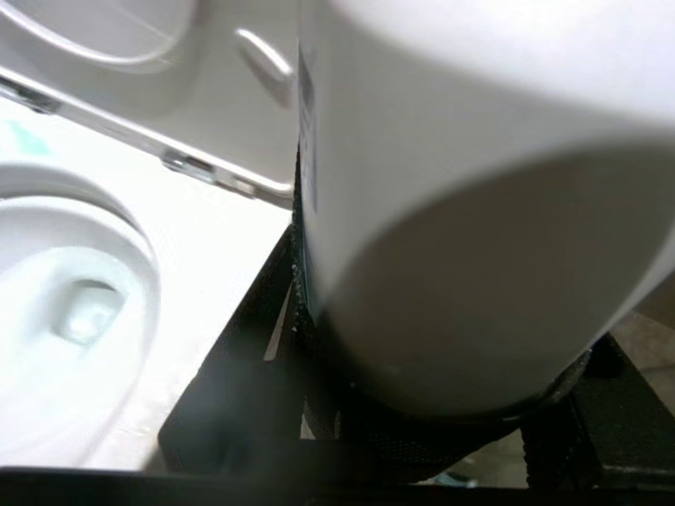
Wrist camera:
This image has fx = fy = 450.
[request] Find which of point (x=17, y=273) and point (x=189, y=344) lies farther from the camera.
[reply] Probably point (x=17, y=273).
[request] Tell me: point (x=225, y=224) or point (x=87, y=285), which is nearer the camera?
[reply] Closer: point (x=225, y=224)
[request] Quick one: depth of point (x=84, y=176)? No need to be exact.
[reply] About 45cm from the camera.
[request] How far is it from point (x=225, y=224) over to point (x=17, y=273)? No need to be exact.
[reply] roughly 24cm
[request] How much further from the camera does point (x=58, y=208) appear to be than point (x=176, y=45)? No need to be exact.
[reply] I'd say 18cm.
